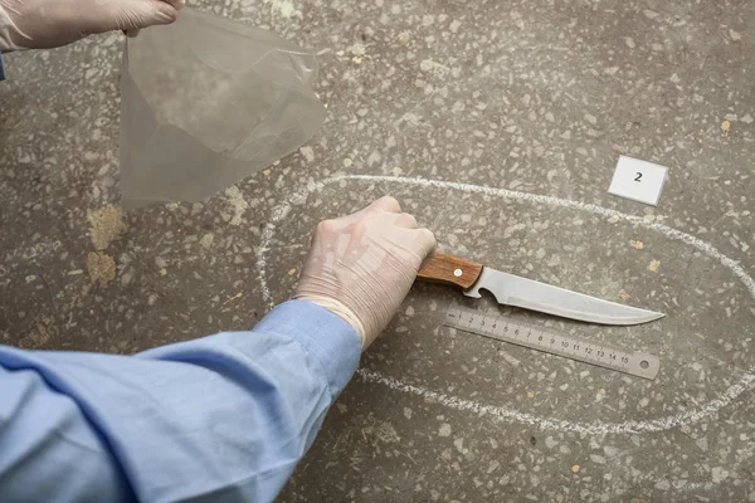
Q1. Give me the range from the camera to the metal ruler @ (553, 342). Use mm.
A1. Approximately 878 mm.

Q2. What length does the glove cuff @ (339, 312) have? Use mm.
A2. Approximately 66 mm.

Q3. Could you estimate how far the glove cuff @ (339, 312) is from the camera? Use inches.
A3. Approximately 31.1 in.

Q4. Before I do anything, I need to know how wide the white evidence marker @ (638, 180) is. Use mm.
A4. Approximately 41 mm.

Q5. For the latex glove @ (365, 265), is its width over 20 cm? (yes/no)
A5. No.

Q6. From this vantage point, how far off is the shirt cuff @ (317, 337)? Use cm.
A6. Approximately 73.7 cm.

